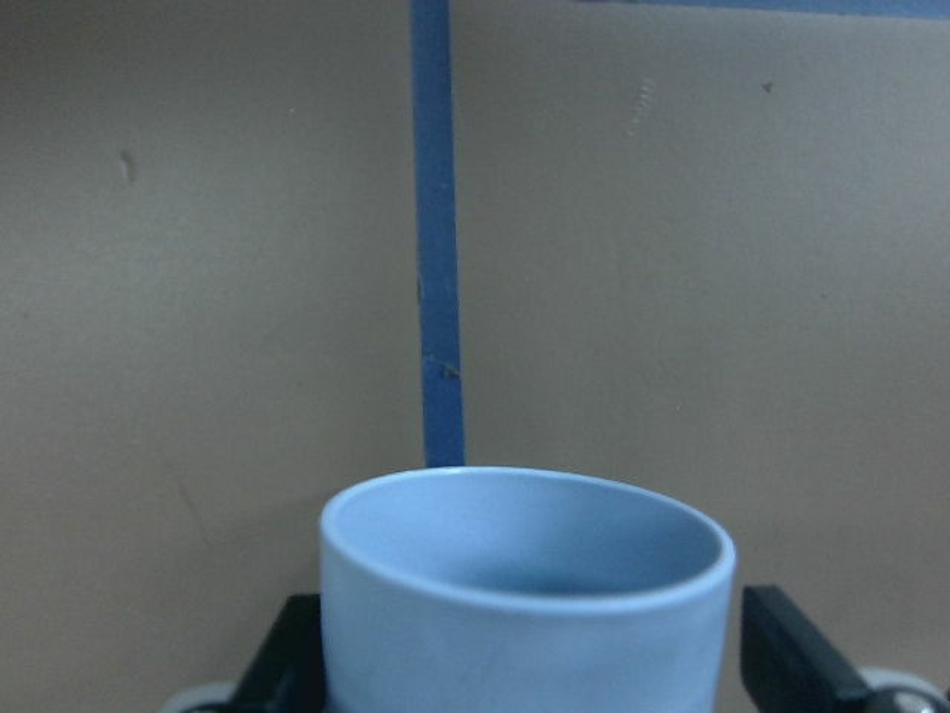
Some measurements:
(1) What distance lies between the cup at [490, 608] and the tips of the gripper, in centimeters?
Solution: About 5.1 cm.
